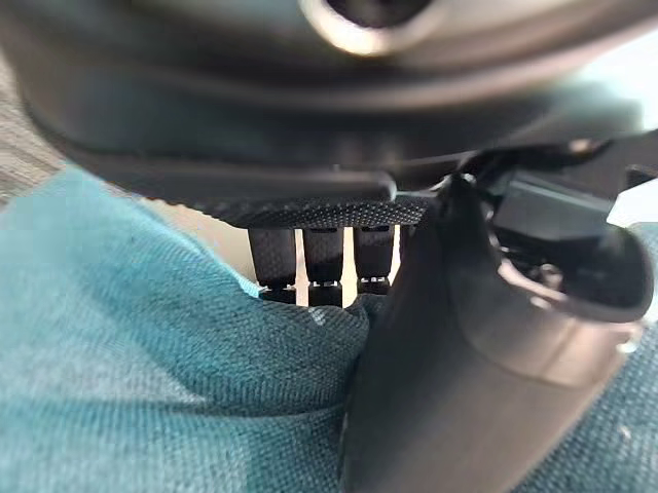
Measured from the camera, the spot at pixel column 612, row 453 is 2.6 inches away.
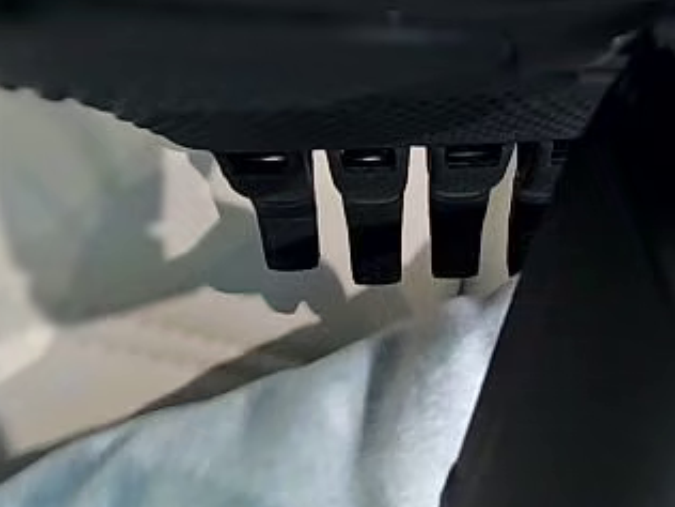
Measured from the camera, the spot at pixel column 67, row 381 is 6.1 inches away.
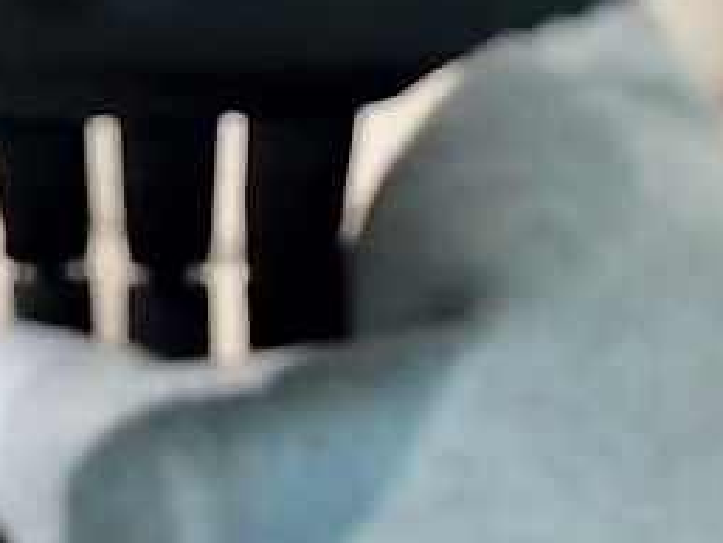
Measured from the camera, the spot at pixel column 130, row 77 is 2.7 inches away.
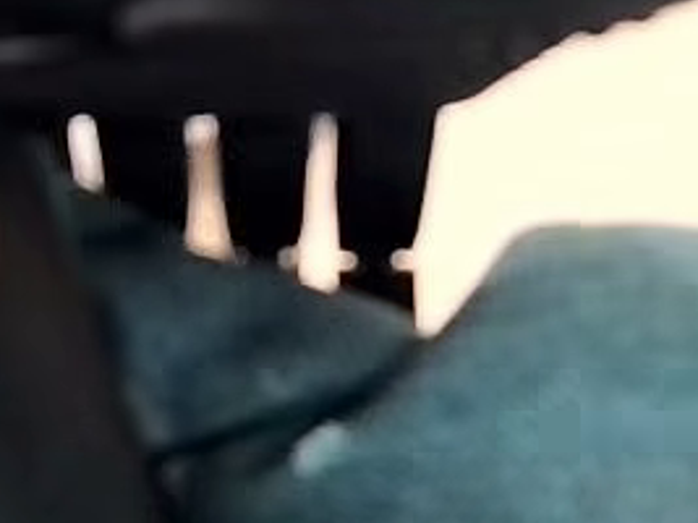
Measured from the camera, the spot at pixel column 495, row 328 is 4.2 inches away.
